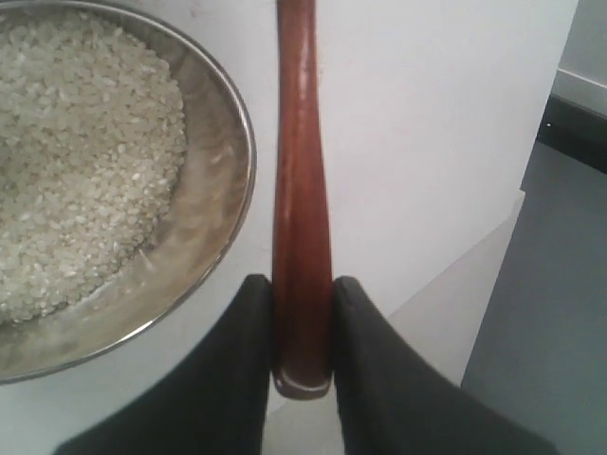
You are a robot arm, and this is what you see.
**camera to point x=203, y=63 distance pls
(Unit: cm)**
I'd say 15.6 centimeters.

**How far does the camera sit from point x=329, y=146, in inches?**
Approximately 12.8 inches.

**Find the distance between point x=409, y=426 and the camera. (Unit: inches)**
It's roughly 2.5 inches from the lens.

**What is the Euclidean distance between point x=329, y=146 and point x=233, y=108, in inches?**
That's roughly 6.5 inches.

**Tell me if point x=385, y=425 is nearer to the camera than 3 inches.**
yes

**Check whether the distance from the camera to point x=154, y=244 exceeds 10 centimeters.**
yes

